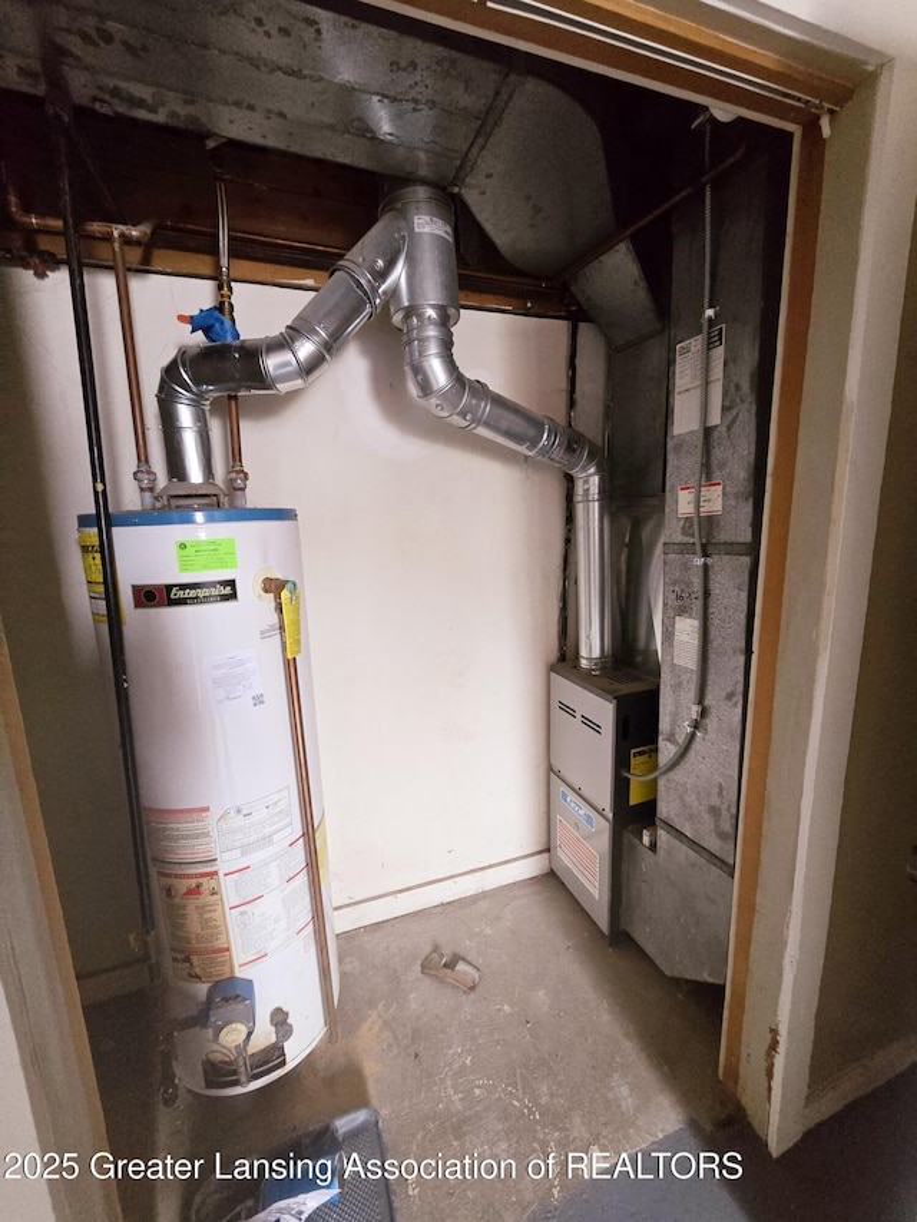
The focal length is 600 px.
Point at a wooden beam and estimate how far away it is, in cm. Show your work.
Pixel: (771, 576)
Endpoints: (728, 1085), (814, 125)
Size in pixels = √((814 - 728)² + (1085 - 125)²) = 964 px
Physical size ≈ 184.7 cm
Distance from the camera = focal length · physical size / size in pixels = 600 · 184.7 / 964 = 115.0 cm
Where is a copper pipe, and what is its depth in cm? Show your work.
Pixel: (308, 814)
Endpoints: (278, 578), (334, 1042)
Size in pixels = √((334 - 278)² + (1042 - 578)²) = 467 px
Physical size ≈ 106.8 cm
Distance from the camera = focal length · physical size / size in pixels = 600 · 106.8 / 467 = 137.2 cm
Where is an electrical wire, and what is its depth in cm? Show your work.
Pixel: (698, 473)
Endpoints: (669, 771), (709, 118)
Size in pixels = √((709 - 669)² + (771 - 118)²) = 654 px
Physical size ≈ 158.2 cm
Distance from the camera = focal length · physical size / size in pixels = 600 · 158.2 / 654 = 145.1 cm
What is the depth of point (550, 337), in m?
1.84
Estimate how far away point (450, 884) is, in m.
2.02
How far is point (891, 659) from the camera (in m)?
1.14
